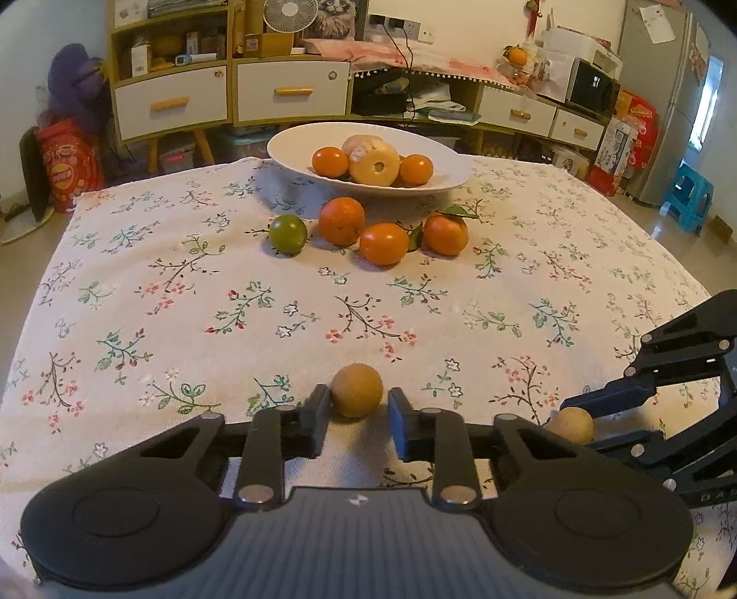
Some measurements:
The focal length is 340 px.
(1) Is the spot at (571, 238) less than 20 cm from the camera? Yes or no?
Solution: no
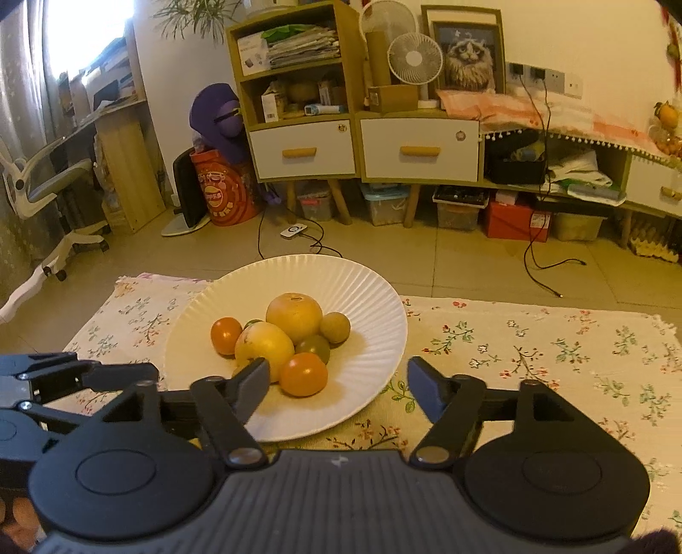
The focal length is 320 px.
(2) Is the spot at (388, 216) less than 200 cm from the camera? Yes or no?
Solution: yes
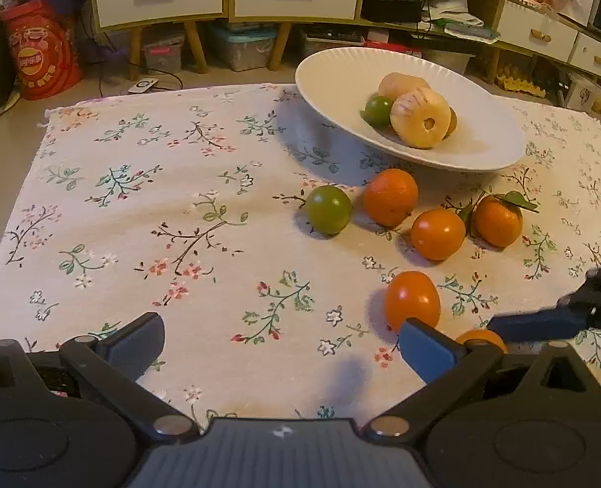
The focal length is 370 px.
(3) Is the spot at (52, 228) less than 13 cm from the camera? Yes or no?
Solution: no
